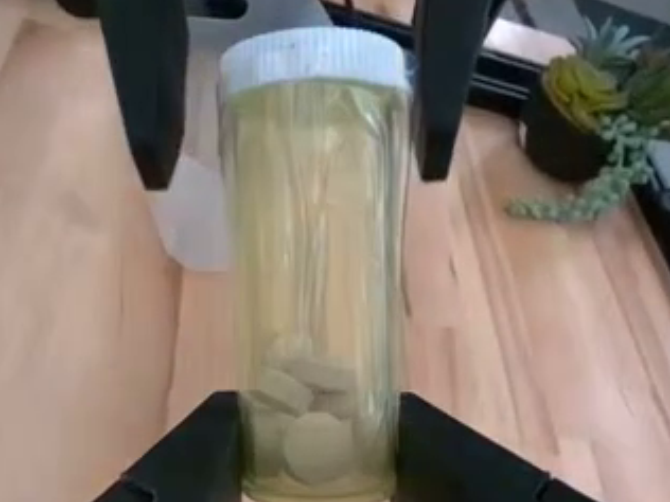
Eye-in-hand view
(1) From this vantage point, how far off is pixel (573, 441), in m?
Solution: 0.420 m
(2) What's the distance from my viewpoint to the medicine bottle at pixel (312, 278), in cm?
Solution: 9.3 cm
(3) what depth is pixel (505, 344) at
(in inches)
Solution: 17.9 in
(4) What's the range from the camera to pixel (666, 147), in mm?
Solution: 629 mm
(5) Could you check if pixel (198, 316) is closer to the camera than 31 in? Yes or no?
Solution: yes
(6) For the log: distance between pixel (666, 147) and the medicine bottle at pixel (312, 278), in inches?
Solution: 24.2 in
